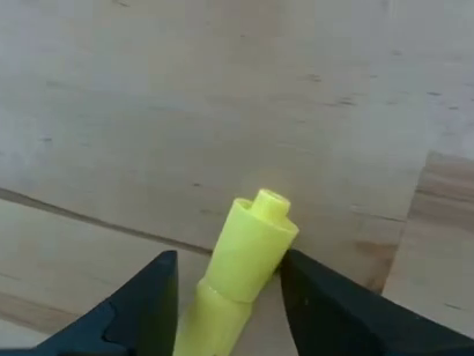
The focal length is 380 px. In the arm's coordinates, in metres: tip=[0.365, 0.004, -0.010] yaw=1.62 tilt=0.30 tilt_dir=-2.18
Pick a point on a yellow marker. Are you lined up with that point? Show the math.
Yellow marker: at (241, 268)
Going straight down, the gripper lands at: (237, 269)
Offset right in the image ~ 0.002 m
Offset up in the image ~ 0.003 m
Image right, in the arm's axes = (cos(yaw), sin(yaw)) = (cos(1.62), sin(1.62)) = (-0.049, 0.999)
Image up, in the arm's axes = (-sin(yaw), cos(yaw)) = (-0.999, -0.049)
Move = offset right * image right + offset up * image up = 0.002 * (-0.049, 0.999) + 0.003 * (-0.999, -0.049) = (-0.003, 0.002) m
Goal = tip + move = (0.365, 0.004) + (-0.003, 0.002) = (0.362, 0.006) m
Distance to move = sqrt((-0.003)**2 + 0.002**2) = 0.004 m
Lined up (within 0.02 m)? 0.004 < 0.02, so yes
